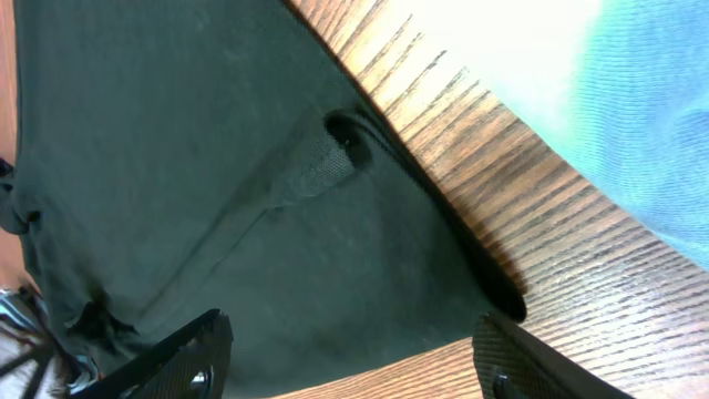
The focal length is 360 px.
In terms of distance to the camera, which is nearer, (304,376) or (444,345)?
(444,345)

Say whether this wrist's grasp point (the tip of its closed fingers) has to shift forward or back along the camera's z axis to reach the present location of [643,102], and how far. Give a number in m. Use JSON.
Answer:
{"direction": "back", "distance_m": 0.022}

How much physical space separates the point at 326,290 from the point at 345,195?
0.061m

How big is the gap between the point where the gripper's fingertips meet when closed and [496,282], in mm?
68

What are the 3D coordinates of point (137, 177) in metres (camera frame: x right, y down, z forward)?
(-0.154, -0.015, 0.257)

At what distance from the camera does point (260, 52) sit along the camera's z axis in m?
0.153

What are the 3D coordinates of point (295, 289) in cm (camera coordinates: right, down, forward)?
(-3.2, 5.3, 20.6)

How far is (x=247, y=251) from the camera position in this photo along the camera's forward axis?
0.217 meters

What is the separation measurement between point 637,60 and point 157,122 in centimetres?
22.7

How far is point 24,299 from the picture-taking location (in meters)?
0.604

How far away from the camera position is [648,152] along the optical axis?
0.253ft

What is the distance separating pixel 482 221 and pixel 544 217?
0.020 m

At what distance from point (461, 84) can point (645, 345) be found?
4.10 inches

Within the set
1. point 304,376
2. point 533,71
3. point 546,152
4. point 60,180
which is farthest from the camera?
point 60,180

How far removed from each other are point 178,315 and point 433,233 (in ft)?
0.872

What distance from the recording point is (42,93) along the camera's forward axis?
28.7cm

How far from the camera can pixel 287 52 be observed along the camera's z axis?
0.146 meters

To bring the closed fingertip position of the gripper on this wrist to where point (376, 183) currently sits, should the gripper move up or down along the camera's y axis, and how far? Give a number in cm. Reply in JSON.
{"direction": "up", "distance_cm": 4.1}

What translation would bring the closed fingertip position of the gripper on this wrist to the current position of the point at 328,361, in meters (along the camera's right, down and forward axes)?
(-0.014, 0.064, 0.121)

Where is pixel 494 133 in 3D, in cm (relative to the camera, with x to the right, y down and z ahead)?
(4.6, -2.1, 11.6)

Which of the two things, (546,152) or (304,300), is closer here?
(546,152)

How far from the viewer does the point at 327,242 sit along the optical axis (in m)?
0.177

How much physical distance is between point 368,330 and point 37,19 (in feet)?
0.994

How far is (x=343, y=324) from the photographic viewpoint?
0.639 feet

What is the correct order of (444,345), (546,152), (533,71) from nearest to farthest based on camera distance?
(533,71), (546,152), (444,345)

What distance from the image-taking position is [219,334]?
0.294 feet
